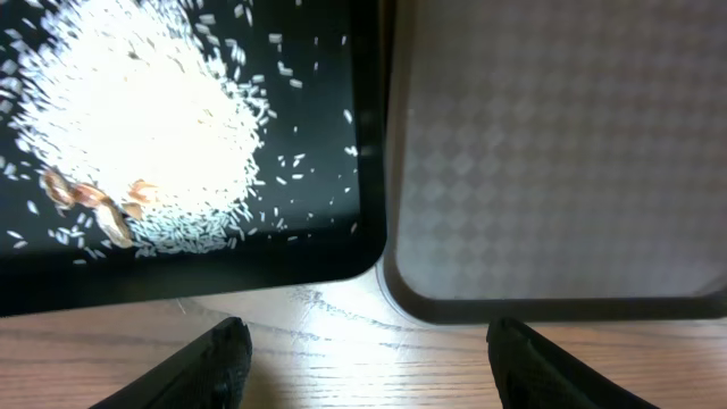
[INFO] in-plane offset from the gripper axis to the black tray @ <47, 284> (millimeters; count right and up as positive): -174, -55
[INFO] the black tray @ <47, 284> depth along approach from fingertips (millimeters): 89
